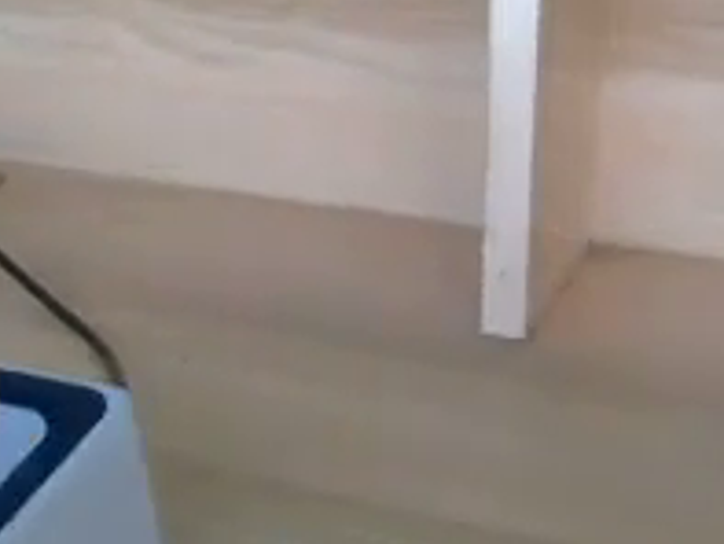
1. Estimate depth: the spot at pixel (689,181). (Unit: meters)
0.491
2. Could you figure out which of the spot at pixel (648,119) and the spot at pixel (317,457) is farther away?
spot at pixel (648,119)
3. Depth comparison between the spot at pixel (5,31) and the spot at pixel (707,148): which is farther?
spot at pixel (5,31)
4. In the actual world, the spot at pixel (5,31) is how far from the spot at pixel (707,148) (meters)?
0.364
